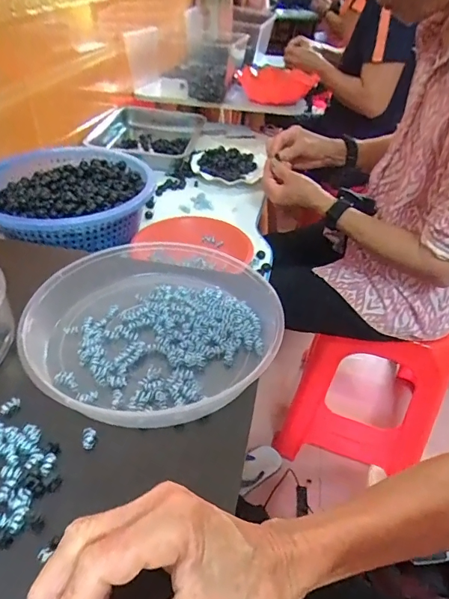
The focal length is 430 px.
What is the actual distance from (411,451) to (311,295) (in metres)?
0.53

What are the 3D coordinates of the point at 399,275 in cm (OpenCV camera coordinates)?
(31.2, -4.2, 76.1)

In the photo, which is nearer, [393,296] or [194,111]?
[393,296]

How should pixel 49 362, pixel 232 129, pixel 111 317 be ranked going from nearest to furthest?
pixel 49 362, pixel 111 317, pixel 232 129

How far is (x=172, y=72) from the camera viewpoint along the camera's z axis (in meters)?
1.62

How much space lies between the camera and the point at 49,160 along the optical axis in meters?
0.80

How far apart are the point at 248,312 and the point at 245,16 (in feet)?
6.87

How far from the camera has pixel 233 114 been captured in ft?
4.08

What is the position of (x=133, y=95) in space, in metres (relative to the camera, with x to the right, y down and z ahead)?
(-0.276, -0.620, 1.301)

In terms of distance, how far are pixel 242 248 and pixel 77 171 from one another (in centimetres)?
31.6

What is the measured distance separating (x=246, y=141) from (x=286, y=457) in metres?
0.88

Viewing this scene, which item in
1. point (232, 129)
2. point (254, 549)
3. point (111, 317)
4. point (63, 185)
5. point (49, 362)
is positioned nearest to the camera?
point (254, 549)

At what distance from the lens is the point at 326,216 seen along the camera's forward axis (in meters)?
0.74

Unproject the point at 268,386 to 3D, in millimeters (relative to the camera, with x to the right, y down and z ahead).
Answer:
(149, 296, 1453)

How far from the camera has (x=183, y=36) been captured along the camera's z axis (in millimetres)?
1684

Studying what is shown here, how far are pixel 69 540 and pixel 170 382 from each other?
0.560 feet

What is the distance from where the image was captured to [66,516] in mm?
294

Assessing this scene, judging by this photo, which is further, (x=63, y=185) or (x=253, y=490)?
(x=253, y=490)

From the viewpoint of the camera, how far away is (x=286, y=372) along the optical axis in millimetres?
1457

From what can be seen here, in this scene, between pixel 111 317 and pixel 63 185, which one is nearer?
pixel 111 317

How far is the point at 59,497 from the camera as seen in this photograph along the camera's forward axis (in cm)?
30.3

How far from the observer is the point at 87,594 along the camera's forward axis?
18.7 centimetres

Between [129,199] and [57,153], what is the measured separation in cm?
22.6
